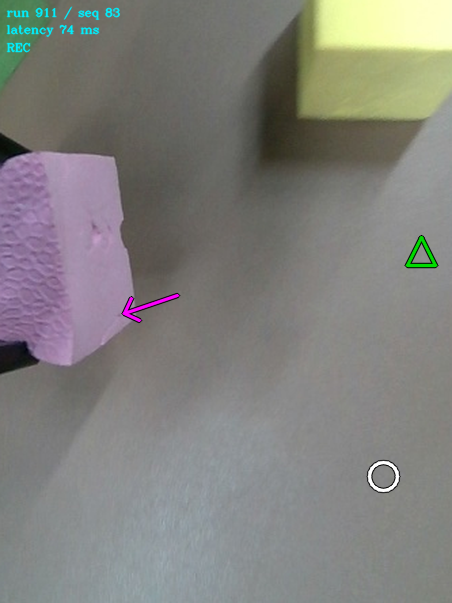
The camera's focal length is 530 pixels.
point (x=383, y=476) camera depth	23cm.
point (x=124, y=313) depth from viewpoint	19cm.
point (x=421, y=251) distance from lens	25cm.
